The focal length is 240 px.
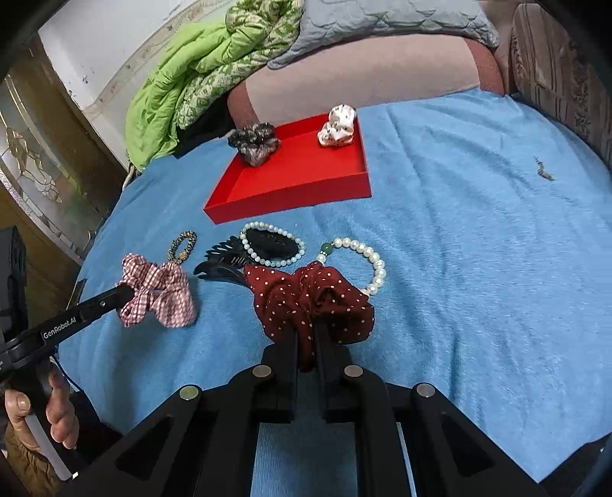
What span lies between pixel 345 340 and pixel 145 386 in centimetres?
25.1

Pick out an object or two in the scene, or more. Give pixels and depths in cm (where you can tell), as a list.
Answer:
- green bead (327, 248): 23.5 cm
- small-beaded pearl bracelet (274, 245)
- dark red white-dotted fabric scrunchie (310, 294): 12.2 cm

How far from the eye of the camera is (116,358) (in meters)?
0.25

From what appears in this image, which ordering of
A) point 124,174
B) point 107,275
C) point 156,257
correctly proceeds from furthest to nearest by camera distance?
point 124,174 → point 107,275 → point 156,257

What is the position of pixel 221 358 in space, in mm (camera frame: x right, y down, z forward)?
(-76, 90, 199)

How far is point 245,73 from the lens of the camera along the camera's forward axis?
47.5cm

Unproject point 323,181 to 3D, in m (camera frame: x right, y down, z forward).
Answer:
(0.024, -0.094, 0.257)

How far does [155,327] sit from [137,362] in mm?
57

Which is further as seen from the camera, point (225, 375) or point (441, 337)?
point (225, 375)

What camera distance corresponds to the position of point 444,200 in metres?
0.22

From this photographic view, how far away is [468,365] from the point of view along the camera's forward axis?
0.407 feet

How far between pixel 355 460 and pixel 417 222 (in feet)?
0.72

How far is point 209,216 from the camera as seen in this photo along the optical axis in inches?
14.29

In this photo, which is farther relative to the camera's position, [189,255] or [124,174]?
[124,174]

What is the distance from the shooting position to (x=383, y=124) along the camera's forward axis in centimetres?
36.1

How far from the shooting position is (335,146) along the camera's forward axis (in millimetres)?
358

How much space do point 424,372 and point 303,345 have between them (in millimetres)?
99

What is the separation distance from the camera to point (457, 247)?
184 millimetres
